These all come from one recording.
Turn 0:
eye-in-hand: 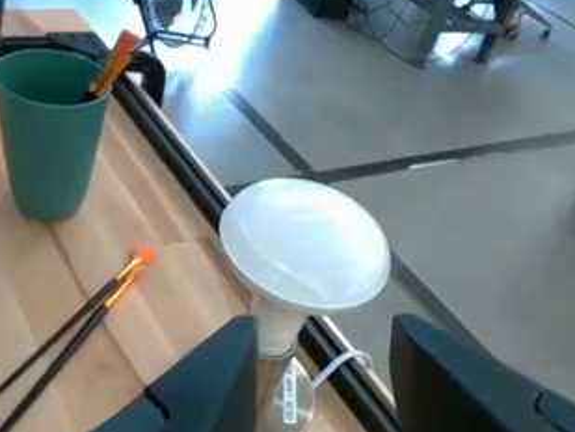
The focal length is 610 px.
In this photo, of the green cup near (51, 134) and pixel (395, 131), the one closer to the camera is the green cup near (51, 134).
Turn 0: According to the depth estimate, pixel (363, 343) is 169 cm from the camera.
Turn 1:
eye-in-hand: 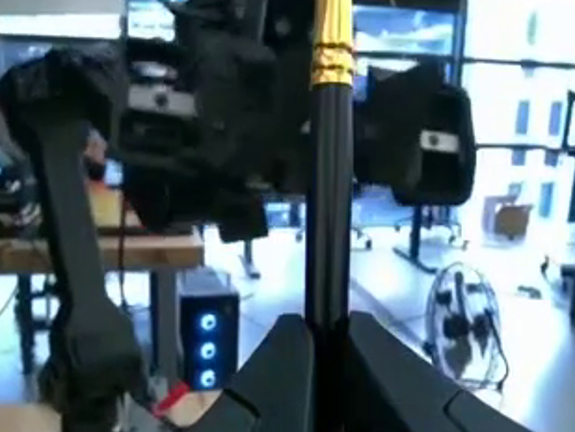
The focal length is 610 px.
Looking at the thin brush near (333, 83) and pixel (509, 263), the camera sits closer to the thin brush near (333, 83).
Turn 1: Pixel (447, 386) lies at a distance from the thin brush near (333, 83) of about 6 cm.
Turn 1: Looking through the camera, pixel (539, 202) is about 549 cm away.
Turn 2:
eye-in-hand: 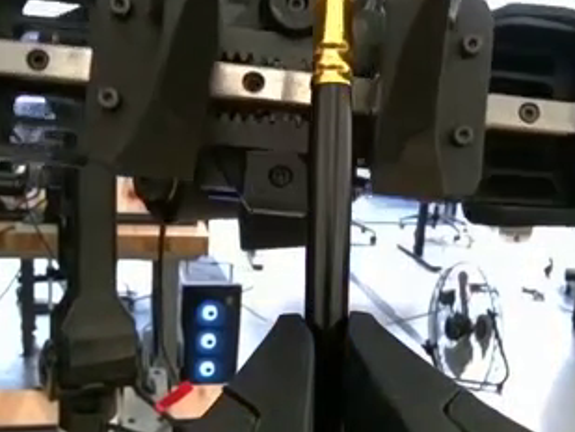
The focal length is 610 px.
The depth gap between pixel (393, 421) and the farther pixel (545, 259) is 494 cm.
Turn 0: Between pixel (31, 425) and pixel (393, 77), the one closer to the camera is pixel (31, 425).
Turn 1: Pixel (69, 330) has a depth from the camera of 54 cm.
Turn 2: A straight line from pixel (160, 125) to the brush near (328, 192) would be 5 cm long.
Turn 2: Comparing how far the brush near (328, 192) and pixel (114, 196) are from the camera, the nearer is the brush near (328, 192).
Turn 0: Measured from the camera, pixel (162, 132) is 65 cm away.
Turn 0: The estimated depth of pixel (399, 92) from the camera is 313 cm.
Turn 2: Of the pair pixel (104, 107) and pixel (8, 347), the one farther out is pixel (8, 347).
